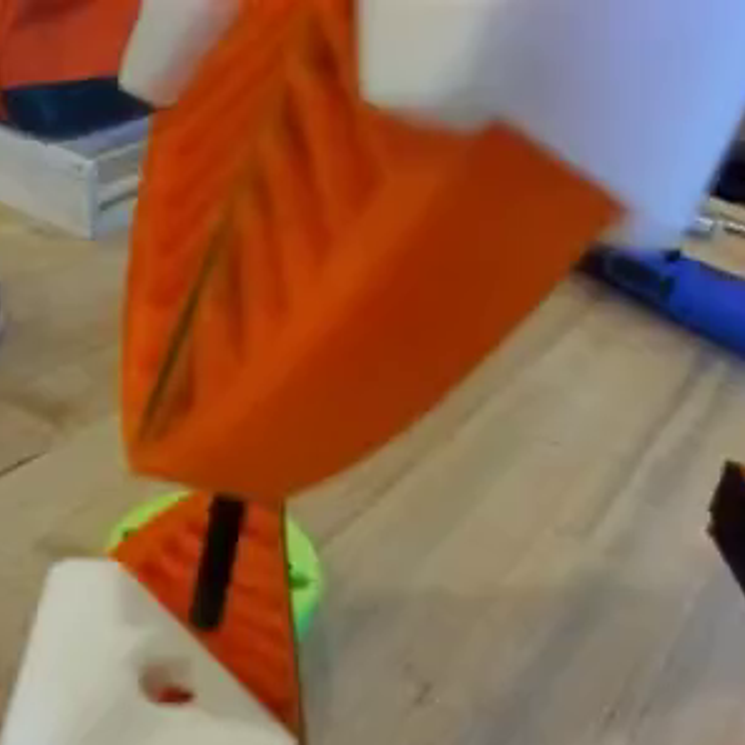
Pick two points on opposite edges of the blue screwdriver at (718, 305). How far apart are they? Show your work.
True span: about 4.5 cm
Opposite edges: (706, 336), (731, 273)
Span in pixels = sqrt((731 - 706)^2 + (336 - 273)^2) = 68 px
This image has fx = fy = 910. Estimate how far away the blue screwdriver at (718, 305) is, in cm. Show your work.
Depth = focal length * true span / span in pixels = 910 * 4.5 / 68 = 60.2 cm
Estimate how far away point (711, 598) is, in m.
0.426
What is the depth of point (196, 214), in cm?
14.2
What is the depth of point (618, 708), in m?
0.365
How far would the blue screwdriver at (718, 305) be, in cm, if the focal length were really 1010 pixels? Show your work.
Depth = focal length * true span / span in pixels = 1010 * 4.5 / 68 = 66.8 cm
